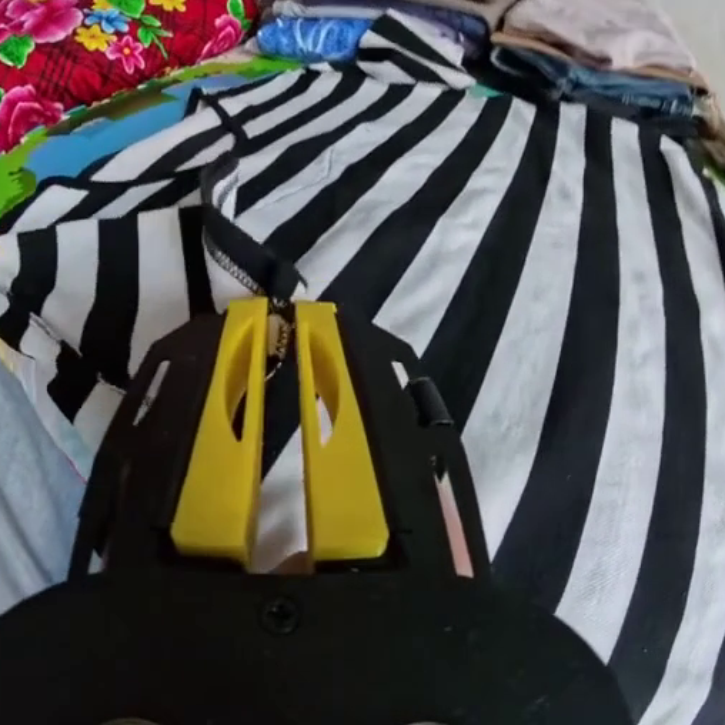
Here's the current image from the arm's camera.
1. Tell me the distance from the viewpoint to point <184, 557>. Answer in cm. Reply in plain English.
Seen from the camera, point <184, 557> lies at a depth of 6.0 cm.
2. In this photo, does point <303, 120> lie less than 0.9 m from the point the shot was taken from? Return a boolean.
True
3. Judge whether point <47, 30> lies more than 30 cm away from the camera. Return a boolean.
True
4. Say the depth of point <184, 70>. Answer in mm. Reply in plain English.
The depth of point <184, 70> is 633 mm.
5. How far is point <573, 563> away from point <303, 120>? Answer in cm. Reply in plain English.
The segment joining point <573, 563> and point <303, 120> has a length of 53.0 cm.
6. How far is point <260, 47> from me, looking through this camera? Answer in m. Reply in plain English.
In this image, the depth of point <260, 47> is roughly 0.656 m.
